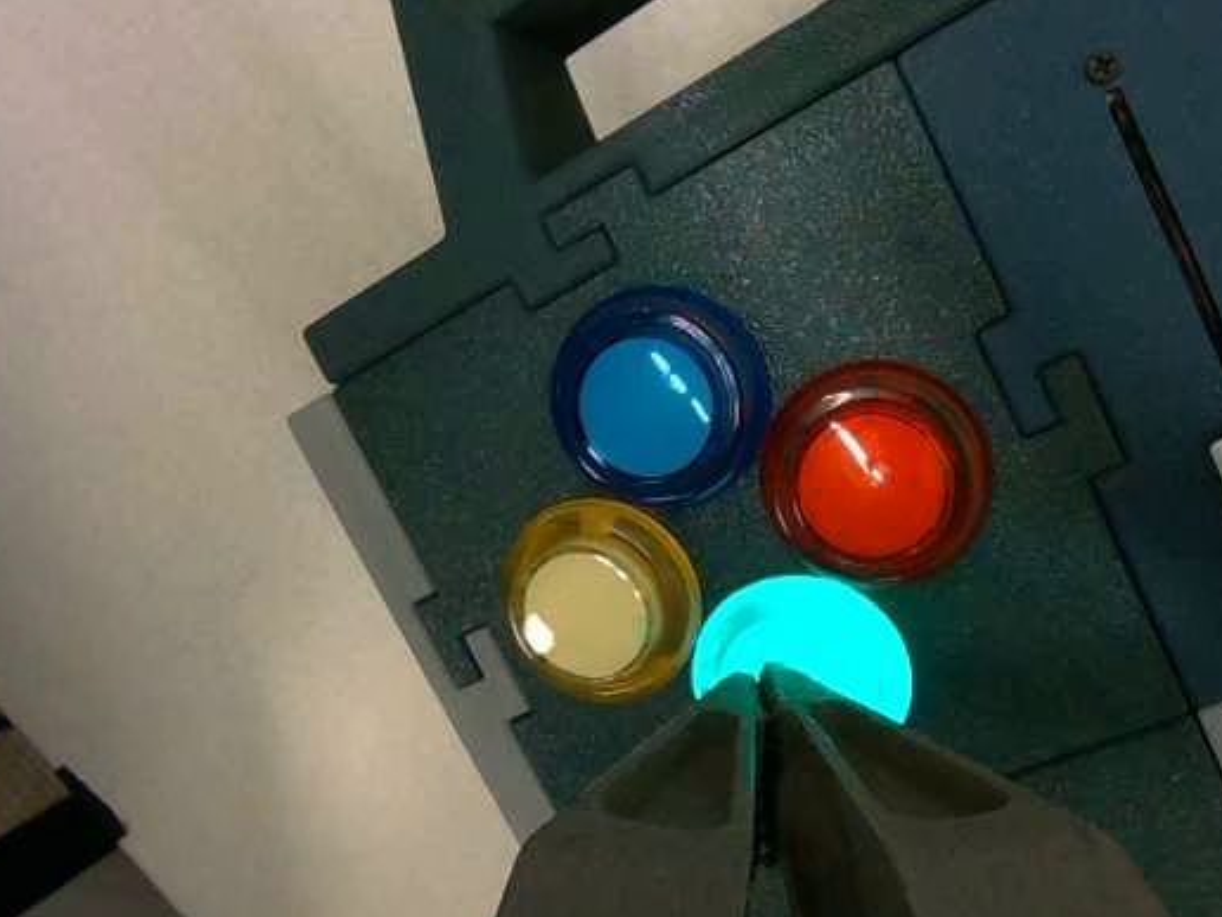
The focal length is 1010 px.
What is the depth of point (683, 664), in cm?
15.9
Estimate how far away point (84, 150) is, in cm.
26.2
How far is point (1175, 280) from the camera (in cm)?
13.0
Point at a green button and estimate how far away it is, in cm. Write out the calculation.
Location: (804, 638)
Edges: (702, 628), (908, 656)
Apparent size = √((908 − 702)² + (656 − 628)²) = 208 px
Physical size ≈ 3.1 cm
Depth = focal length × physical size / apparent size = 1010 × 3.1 / 208 = 15.1 cm
